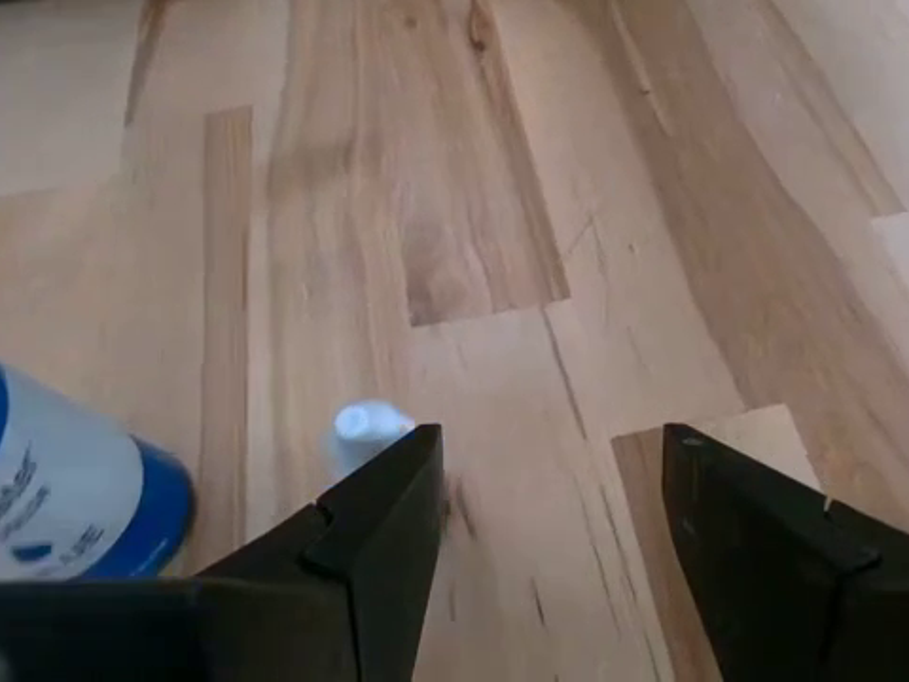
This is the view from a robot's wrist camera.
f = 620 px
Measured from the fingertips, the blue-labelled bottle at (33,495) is 87 mm away.
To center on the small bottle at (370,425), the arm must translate left.
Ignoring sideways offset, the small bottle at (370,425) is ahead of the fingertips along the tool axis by 34 mm.
